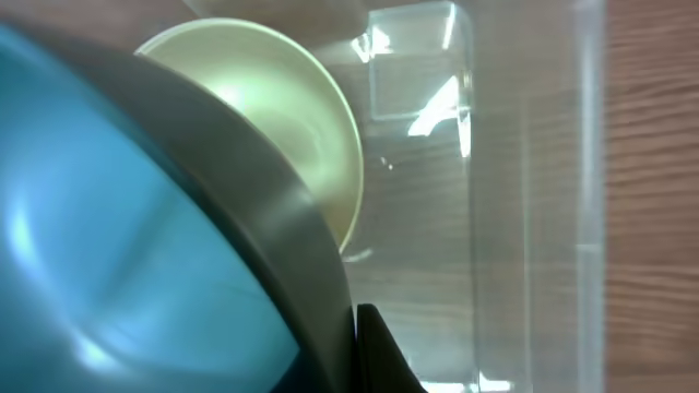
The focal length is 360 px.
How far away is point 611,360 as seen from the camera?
0.813ft

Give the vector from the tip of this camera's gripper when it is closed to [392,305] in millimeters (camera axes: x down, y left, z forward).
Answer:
(49, -36, 176)

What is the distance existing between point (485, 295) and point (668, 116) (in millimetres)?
167

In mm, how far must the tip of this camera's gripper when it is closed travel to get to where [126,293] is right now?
99

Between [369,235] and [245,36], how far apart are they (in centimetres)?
15.7

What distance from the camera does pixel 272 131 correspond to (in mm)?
252

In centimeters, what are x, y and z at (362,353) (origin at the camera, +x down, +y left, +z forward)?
(3.1, -0.3, 7.0)

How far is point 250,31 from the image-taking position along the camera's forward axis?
0.638ft

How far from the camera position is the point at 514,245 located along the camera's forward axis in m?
0.251

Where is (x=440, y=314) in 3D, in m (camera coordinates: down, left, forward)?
(0.090, -0.071, 0.265)

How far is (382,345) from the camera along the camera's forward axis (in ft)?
0.226

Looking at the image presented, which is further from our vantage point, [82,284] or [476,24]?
[476,24]

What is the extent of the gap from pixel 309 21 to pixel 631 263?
0.914ft

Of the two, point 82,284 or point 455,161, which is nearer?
point 82,284

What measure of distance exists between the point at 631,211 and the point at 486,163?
0.328ft

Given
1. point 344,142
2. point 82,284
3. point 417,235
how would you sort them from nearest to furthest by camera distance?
1. point 82,284
2. point 344,142
3. point 417,235

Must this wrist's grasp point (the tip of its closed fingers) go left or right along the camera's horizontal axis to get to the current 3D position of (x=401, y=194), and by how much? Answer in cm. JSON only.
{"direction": "right", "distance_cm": 4.0}

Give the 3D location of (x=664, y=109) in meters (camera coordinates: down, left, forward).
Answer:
(-0.055, -0.205, 0.226)

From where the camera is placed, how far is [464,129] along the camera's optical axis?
24.8 cm

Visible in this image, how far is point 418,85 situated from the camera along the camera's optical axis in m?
0.249

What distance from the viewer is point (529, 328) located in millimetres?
255

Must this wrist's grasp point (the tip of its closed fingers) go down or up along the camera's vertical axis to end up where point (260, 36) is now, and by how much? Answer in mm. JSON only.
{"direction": "up", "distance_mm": 124}

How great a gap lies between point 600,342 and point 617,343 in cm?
1.1

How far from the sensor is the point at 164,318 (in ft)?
0.461

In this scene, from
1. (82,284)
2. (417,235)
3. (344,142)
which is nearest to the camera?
(82,284)

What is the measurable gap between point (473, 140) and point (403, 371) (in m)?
0.216
